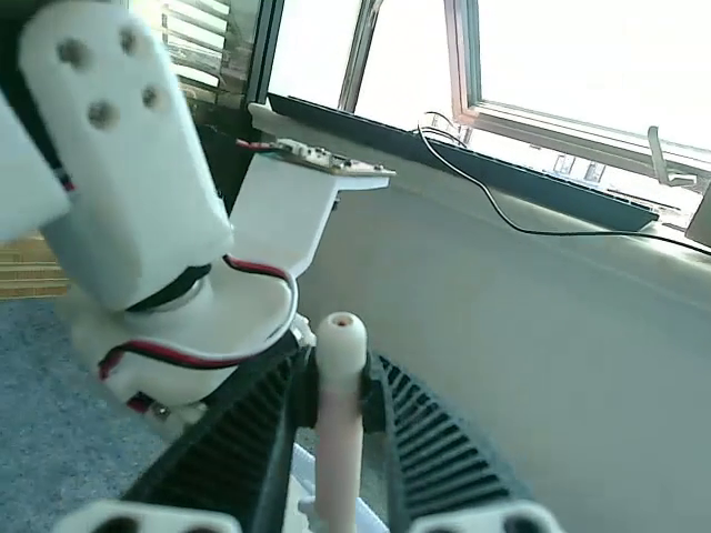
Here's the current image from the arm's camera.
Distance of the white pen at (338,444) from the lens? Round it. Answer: 12 cm.
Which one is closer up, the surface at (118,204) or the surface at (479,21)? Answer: The surface at (118,204).
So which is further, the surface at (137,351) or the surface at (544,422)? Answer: The surface at (544,422).
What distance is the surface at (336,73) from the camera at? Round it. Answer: 82 cm.
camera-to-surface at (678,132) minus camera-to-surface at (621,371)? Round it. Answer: 35 cm.
